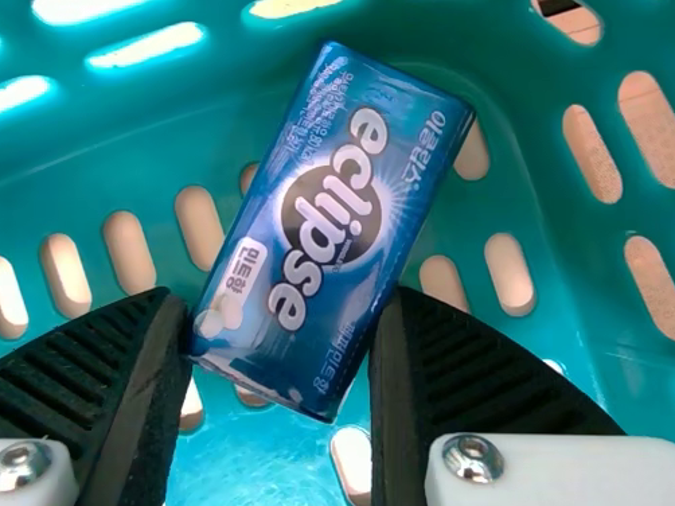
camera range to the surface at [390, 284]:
5 in.
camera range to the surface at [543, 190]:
5 in.
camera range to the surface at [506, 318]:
5 in.
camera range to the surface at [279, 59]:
5 in.
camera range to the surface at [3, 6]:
3 in.
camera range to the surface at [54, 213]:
5 in.
